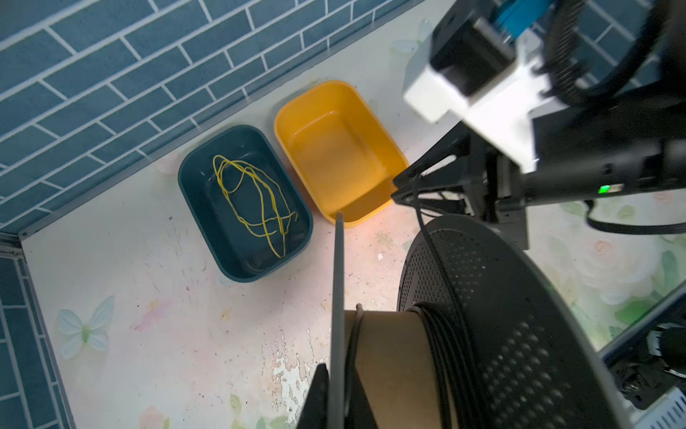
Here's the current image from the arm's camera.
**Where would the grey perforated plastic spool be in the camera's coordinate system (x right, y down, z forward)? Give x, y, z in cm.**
(6.2, 4.0, 6.9)

